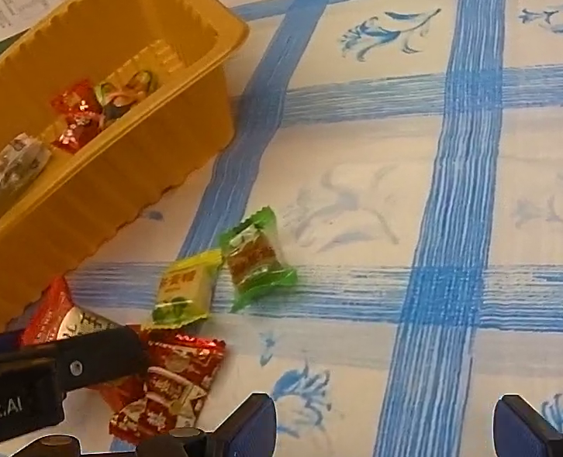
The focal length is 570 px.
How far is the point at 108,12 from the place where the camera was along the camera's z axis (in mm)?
393

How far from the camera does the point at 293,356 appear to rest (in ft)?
0.715

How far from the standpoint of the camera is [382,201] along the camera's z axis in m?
0.245

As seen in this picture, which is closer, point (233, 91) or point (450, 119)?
point (450, 119)

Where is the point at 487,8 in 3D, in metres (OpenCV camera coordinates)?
(0.110, -0.125, 0.294)

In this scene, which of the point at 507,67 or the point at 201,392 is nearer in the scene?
the point at 201,392

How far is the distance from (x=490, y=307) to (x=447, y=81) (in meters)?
0.126

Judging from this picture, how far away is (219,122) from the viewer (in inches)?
11.43

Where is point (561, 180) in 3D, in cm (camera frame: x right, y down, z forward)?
(11.0, -2.1, 21.2)

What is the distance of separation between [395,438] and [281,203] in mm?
125

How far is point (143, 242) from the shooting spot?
29.6 centimetres

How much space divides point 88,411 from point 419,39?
0.253 meters

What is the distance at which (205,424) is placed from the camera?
21.7cm

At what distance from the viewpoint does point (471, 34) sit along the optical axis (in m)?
0.286

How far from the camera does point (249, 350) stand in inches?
8.99

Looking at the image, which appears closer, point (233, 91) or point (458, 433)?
point (458, 433)

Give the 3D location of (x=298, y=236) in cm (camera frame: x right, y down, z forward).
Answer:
(0.8, 0.4, 25.3)

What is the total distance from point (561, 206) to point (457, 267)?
48 mm

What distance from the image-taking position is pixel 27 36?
382mm

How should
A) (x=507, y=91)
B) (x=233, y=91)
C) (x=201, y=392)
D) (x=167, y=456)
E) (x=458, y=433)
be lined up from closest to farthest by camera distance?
1. (x=167, y=456)
2. (x=458, y=433)
3. (x=201, y=392)
4. (x=507, y=91)
5. (x=233, y=91)

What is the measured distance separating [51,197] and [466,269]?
186mm

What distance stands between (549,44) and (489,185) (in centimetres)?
9.5

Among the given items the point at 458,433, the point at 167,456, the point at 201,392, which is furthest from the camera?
the point at 201,392
